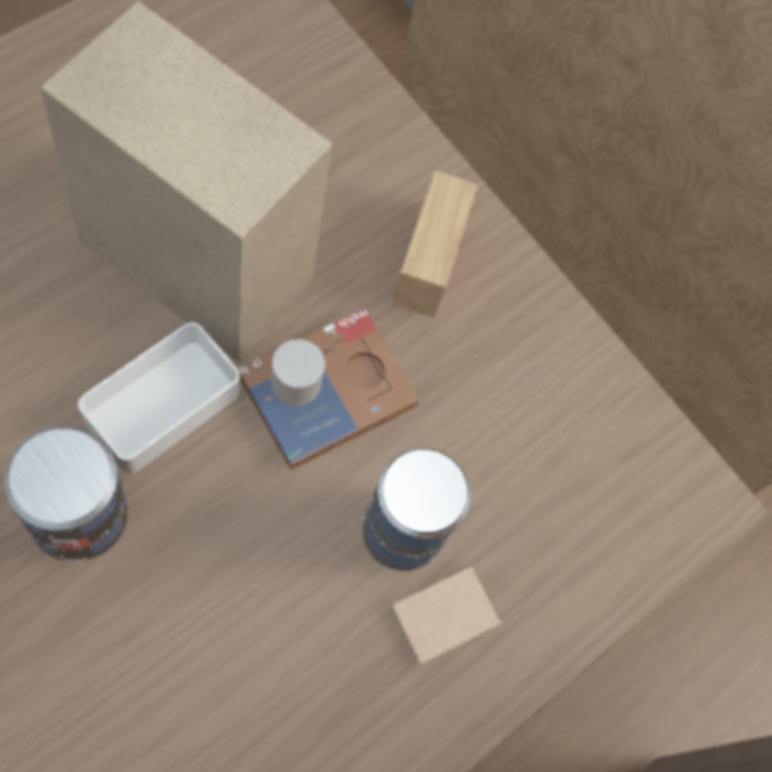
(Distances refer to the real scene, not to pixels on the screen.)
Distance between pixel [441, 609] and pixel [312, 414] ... 185 mm
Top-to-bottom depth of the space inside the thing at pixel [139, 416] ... 37 mm
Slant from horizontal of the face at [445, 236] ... 0°
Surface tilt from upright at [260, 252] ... 0°
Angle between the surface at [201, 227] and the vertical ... 0°
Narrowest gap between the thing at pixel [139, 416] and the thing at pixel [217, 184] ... 8 mm
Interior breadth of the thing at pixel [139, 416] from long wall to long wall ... 60 mm
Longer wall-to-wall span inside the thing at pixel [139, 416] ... 109 mm
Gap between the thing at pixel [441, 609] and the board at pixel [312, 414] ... 133 mm
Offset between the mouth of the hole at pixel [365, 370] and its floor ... 7 mm
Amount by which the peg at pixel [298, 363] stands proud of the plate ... 42 mm
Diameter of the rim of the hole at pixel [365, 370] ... 33 mm
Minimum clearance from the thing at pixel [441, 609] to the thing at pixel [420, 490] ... 16 mm
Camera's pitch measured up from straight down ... 22°
